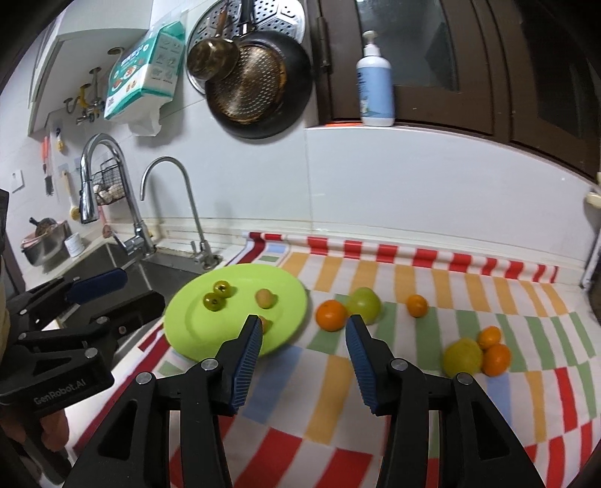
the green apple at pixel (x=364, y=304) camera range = 28 cm
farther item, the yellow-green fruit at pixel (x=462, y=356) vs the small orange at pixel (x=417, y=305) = the small orange
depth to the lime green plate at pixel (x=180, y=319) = 31 cm
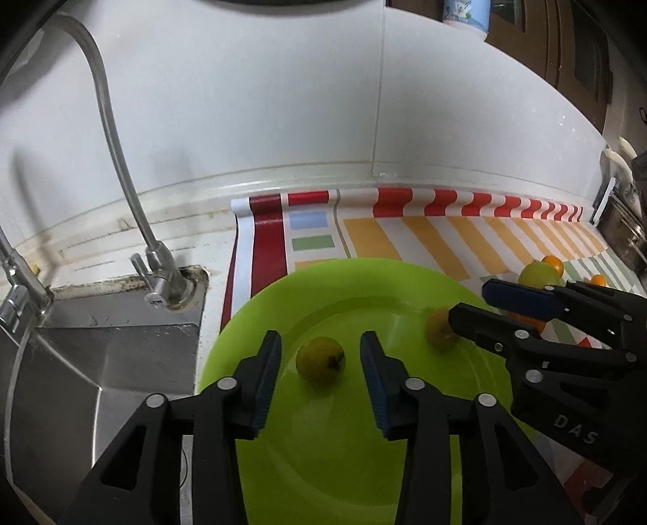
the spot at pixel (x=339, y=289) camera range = 19 cm
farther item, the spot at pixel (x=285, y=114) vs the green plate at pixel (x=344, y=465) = the spot at pixel (x=285, y=114)
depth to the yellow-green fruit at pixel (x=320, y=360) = 13 cm
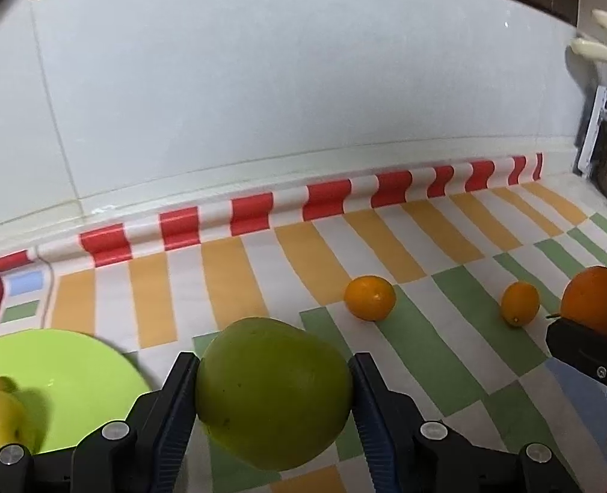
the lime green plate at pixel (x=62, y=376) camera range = 20 cm
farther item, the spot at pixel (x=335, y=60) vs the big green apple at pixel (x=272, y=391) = the spot at pixel (x=335, y=60)
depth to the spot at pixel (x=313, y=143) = 35 cm
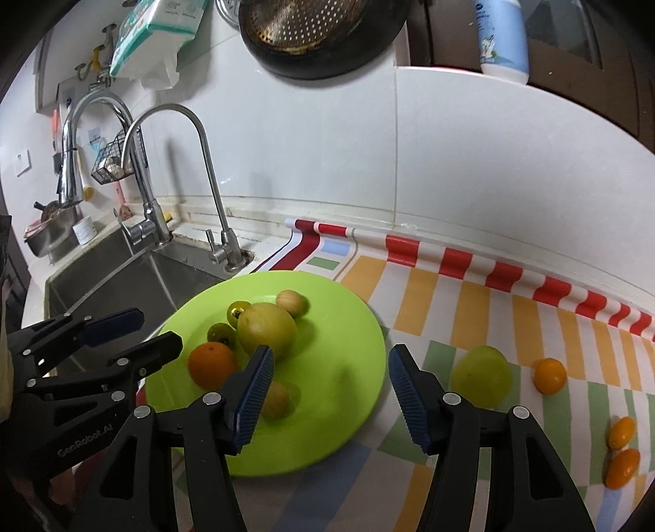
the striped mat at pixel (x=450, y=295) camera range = 27 cm
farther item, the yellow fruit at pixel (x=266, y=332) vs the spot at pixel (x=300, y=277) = the spot at pixel (x=300, y=277)
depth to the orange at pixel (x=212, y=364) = 17 cm
